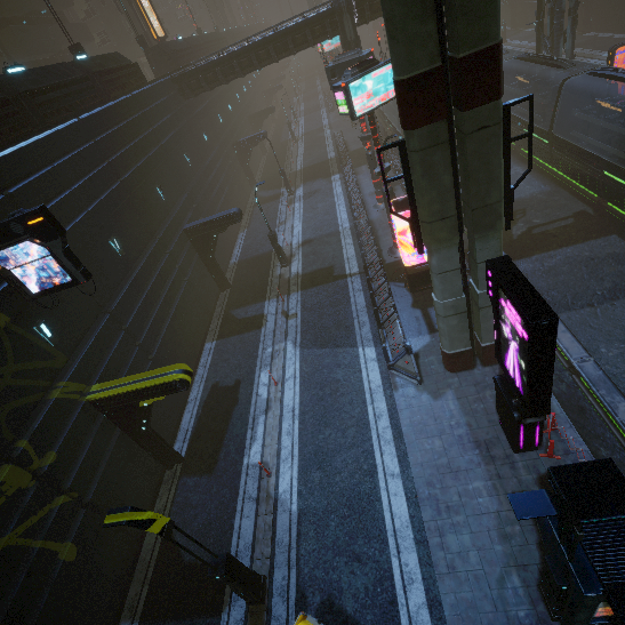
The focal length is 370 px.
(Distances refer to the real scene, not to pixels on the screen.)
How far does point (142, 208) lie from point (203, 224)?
3.70 meters

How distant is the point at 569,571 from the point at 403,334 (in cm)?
1027

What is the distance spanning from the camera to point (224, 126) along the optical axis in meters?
35.1

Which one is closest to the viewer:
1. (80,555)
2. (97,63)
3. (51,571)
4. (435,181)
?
(435,181)

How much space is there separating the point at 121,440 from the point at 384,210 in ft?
67.4

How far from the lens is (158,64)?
28.4 m

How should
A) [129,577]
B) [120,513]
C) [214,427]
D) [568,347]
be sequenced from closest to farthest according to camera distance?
[120,513], [129,577], [568,347], [214,427]

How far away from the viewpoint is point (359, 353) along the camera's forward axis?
16323mm

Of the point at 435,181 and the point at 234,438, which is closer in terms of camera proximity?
the point at 435,181

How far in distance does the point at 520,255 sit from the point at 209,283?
18.0 m

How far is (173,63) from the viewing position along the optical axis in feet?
93.5

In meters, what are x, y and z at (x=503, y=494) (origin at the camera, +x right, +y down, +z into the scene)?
(5.38, 5.12, 10.69)

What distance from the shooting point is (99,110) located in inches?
647

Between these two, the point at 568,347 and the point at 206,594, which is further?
the point at 568,347

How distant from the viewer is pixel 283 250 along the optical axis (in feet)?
84.3

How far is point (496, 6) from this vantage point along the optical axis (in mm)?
7037

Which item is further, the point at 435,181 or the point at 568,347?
the point at 568,347

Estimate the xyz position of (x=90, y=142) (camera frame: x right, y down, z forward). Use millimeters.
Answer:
(-9639, -7413, 15372)

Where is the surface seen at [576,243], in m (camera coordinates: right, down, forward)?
(13.17, -3.47, 18.49)

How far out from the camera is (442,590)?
959 centimetres

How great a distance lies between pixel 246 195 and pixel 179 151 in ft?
40.6

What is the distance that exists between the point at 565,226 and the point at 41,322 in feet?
78.7

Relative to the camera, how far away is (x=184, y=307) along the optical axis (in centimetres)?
1937
